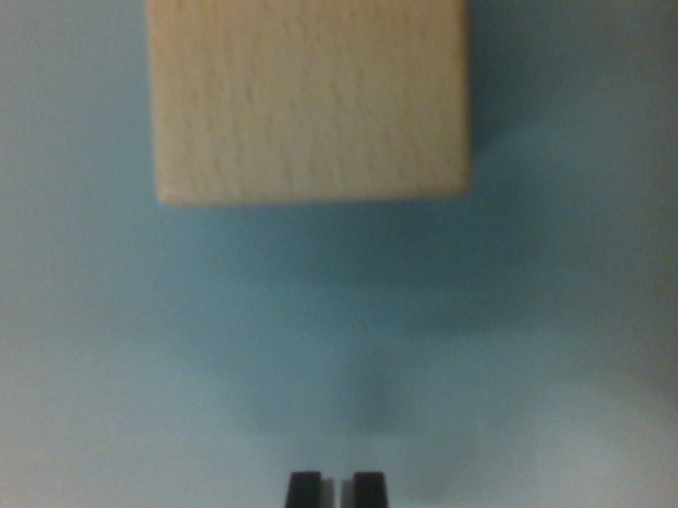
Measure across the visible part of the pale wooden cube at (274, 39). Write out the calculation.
Actual size ≈ 4.3 cm
Opposite edges: (148, 44), (466, 32)
Size in the image = √((466 - 148)² + (44 - 32)²) = 318 px
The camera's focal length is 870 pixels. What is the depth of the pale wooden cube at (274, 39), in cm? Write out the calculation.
Depth = focal length × actual size / size in the image = 870 × 4.3 / 318 = 11.8 cm
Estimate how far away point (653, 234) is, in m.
0.163
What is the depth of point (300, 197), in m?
0.121
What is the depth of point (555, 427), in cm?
16.6
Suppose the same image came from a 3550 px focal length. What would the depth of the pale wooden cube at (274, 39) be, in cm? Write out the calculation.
Depth = focal length × actual size / size in the image = 3550 × 4.3 / 318 = 48.0 cm
